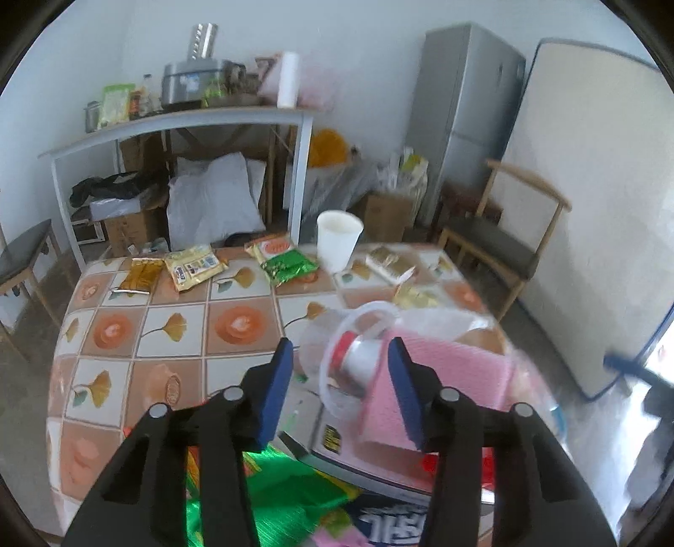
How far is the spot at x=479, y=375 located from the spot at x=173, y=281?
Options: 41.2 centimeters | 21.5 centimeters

41.2 centimeters

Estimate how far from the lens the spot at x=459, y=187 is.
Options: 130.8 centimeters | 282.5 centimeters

130.8 centimeters

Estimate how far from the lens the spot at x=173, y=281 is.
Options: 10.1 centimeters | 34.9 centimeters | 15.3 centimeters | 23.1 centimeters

34.9 centimeters

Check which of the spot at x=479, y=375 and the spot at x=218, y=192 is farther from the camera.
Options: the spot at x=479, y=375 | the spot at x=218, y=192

the spot at x=218, y=192

